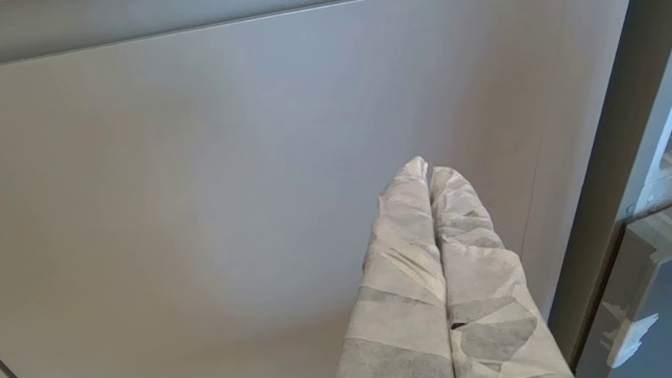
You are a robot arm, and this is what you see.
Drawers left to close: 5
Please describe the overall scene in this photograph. A large, smooth, pale grey panel fills most of the view, with soft patches of warmer and cooler light across it. Two gripper fingers wrapped in worn, whitish tape extend upward from the bottom of the image. At the right edge there is a darker vertical strip and a grey part with pieces of torn, pale tape on it.
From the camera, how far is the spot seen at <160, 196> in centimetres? 35.4
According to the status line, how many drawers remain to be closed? 5 drawers
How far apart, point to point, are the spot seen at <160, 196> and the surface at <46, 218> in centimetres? 6.8
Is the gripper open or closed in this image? Closed, or very nearly so
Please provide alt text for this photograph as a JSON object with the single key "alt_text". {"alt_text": "Two tape-wrapped gripper fingers in front of a large, smooth, pale grey panel."}
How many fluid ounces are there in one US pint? 16 fluid ounces
